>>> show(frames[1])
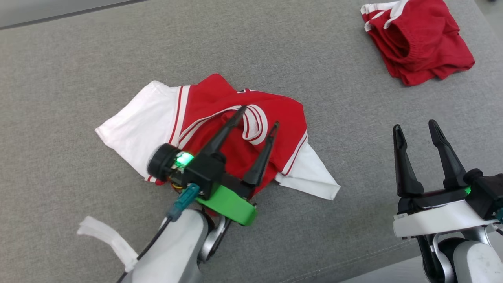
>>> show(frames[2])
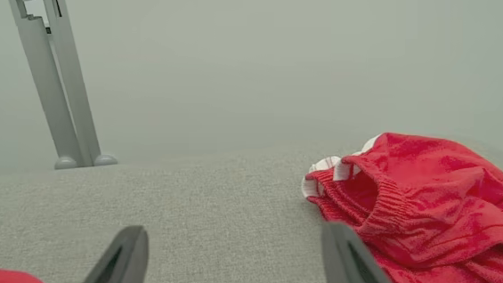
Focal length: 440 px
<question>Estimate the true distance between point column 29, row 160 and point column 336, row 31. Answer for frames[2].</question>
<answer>55.0 centimeters</answer>
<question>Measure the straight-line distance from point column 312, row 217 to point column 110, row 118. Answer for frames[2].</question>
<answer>47.8 centimeters</answer>
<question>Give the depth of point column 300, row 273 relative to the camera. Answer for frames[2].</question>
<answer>29.1 centimeters</answer>
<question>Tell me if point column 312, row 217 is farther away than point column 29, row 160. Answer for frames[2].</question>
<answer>Nope</answer>
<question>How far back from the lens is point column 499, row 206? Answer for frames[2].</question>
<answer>33.2 centimeters</answer>
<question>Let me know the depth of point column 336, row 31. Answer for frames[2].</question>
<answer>71.0 centimeters</answer>
